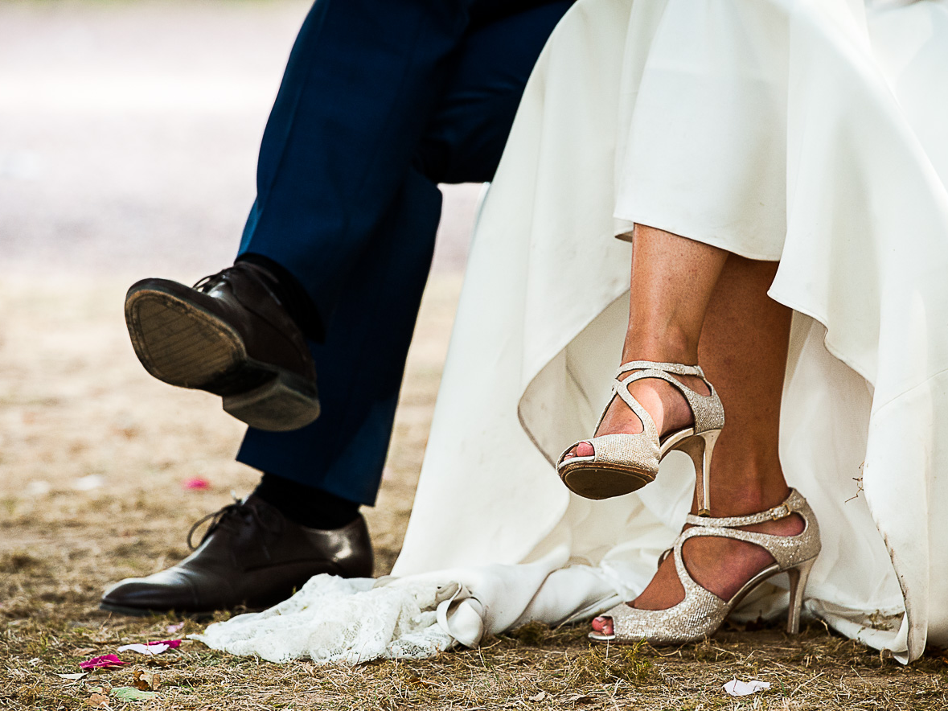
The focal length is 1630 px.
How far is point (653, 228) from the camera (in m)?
1.325
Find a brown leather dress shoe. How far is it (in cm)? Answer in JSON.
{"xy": [246, 564], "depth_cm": 155.2}
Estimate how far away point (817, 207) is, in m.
1.293
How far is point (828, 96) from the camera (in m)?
1.287
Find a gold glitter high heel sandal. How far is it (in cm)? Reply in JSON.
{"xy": [706, 602], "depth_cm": 135.6}
